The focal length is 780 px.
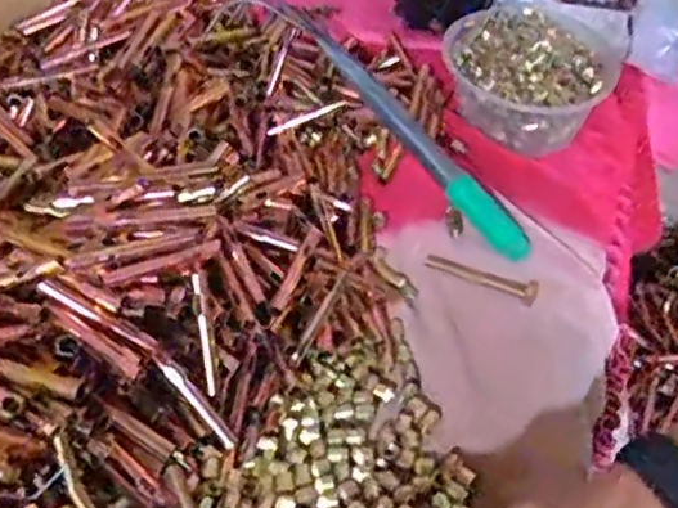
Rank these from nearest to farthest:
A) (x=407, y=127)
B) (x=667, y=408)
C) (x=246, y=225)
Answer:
(x=246, y=225)
(x=407, y=127)
(x=667, y=408)

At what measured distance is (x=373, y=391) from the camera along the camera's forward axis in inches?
22.19

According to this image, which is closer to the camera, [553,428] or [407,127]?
[553,428]

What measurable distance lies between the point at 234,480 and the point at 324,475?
5.7 centimetres

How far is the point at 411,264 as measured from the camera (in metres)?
0.651

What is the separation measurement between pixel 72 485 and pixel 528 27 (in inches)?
21.88

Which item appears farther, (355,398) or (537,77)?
(537,77)

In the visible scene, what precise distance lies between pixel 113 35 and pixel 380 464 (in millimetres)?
466

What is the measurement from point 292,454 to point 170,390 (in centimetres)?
9.1

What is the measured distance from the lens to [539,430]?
1.747 feet

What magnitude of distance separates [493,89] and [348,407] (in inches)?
12.26

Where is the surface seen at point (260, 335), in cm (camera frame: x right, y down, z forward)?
(-5.3, 5.5, 54.4)

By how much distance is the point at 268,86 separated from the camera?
0.744 m

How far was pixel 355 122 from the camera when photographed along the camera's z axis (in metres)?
0.748

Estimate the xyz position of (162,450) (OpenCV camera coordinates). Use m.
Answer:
(-0.110, 0.123, 0.509)

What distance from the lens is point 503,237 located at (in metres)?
0.639

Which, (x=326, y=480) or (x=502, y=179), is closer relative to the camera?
(x=326, y=480)

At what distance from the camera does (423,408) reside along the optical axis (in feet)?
1.797

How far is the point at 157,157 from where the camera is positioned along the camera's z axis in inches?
24.28

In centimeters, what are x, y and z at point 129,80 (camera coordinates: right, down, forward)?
(-18.0, -15.0, 67.3)

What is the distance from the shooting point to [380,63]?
82.9 centimetres

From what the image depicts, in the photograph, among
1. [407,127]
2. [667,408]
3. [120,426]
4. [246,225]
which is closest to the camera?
[120,426]

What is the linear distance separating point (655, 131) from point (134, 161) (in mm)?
702
